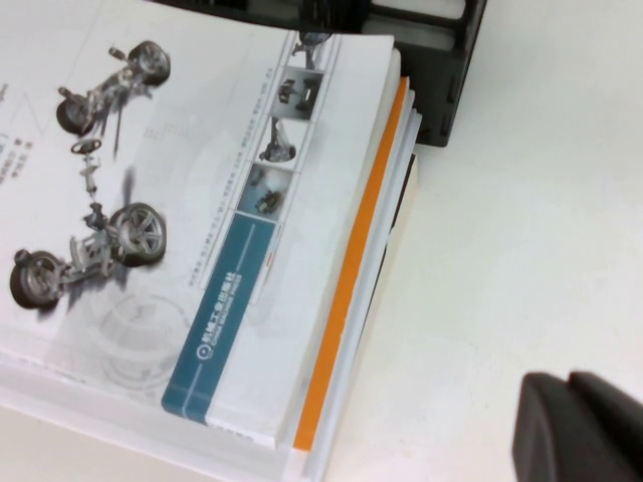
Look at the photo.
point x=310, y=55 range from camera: 30 cm.
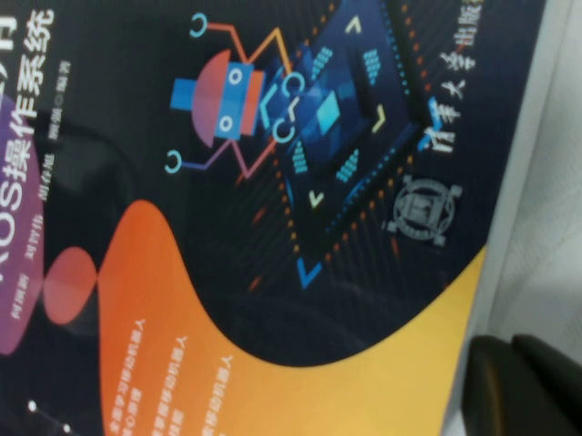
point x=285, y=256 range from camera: 12 cm.
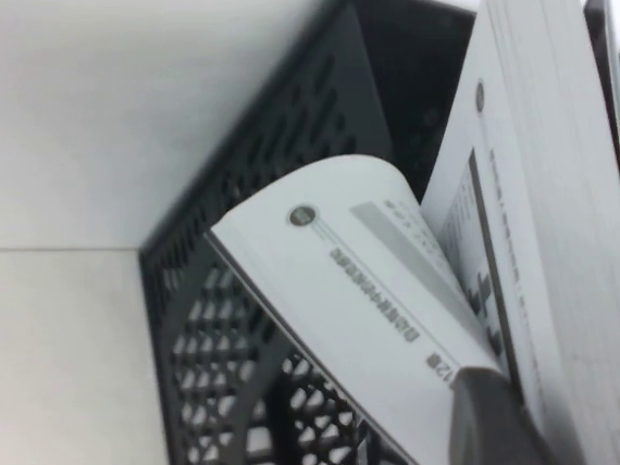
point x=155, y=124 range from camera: 38 cm.
